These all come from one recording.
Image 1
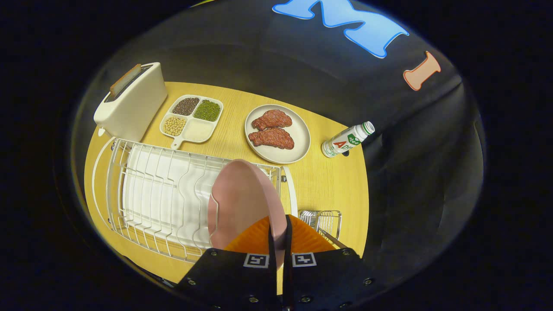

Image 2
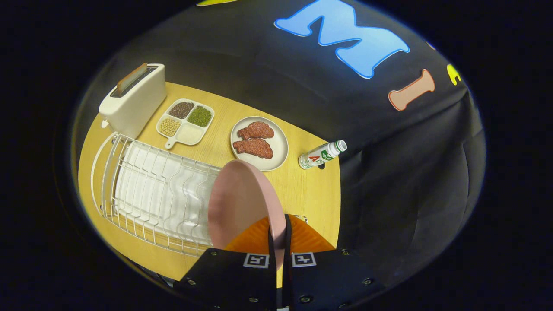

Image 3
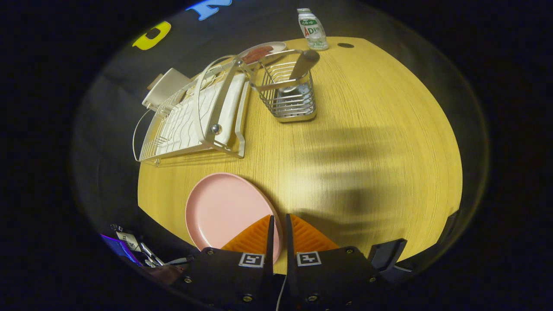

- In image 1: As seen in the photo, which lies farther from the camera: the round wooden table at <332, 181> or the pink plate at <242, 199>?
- The round wooden table is further.
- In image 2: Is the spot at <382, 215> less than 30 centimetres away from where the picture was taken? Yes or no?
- no
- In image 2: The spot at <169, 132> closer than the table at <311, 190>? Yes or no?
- yes
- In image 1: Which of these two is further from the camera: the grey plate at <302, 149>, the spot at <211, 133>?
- The grey plate at <302, 149> lies farther out.
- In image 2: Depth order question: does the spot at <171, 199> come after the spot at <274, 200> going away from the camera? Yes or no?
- yes
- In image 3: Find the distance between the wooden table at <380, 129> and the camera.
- Approximately 17.3 centimetres.
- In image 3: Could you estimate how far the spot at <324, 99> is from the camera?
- Its depth is about 22.1 centimetres.
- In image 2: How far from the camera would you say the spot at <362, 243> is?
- About 60.0 centimetres.
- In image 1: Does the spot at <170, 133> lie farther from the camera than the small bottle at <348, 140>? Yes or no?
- no
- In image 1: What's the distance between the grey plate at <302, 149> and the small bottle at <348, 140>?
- That's roughly 13.7 centimetres.
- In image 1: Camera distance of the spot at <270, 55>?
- That's 29.4 centimetres.
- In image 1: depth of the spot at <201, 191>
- I'd say 26.9 centimetres.
